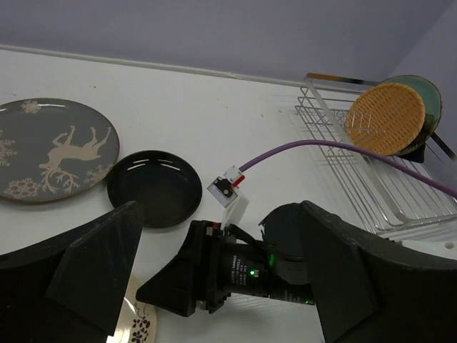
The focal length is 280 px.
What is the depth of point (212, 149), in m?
0.564
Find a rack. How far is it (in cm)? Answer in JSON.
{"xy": [389, 201], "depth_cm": 47.5}
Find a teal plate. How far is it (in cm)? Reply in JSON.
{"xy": [430, 96], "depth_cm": 60.4}
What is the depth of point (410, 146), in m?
0.618
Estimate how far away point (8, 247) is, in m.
0.349
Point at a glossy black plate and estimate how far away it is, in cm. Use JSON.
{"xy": [154, 179], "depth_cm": 47.3}
